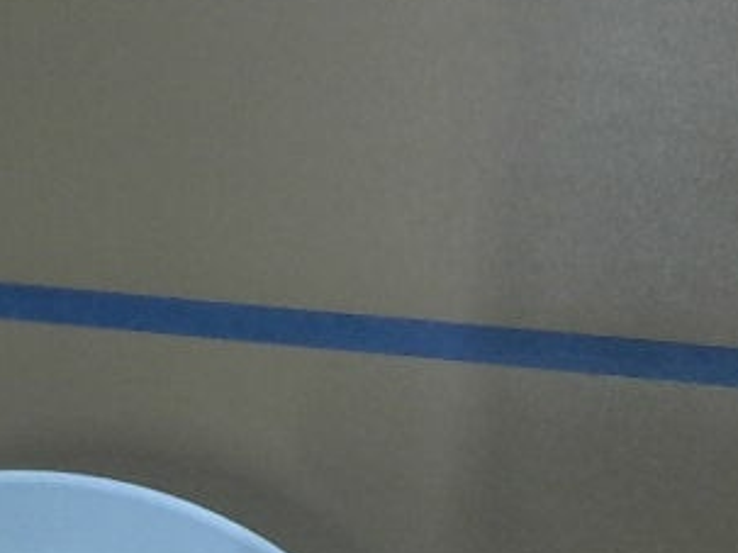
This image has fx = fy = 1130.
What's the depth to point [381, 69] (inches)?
12.1 inches
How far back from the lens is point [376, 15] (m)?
0.315 meters
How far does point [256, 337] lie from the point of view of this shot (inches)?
11.3 inches
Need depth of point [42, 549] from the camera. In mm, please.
256 millimeters
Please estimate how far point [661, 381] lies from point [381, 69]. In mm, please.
113 millimeters
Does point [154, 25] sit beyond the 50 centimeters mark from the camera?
No
